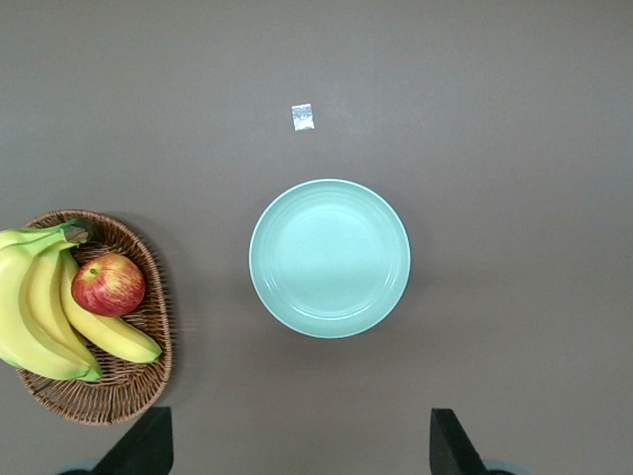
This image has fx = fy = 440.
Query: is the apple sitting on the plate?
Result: no, the apple is in the wicker basket with the bananas.
Query: I want to know how far the small pale scrap seen at (302, 117) is from the camera. (in centimeters) No need to be exact. Answer in a sentence.
Result: The small pale scrap seen at (302, 117) lies at roughly 54 cm from the camera.
Query: What's the depth of point (491, 209) in this frame? (in centimeters) No need to be exact. Answer in a sentence.
Result: The distance from the camera to point (491, 209) comes out to 54 cm.
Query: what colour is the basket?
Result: brown
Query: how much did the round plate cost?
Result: i can't tell what the plate cost from a photo.
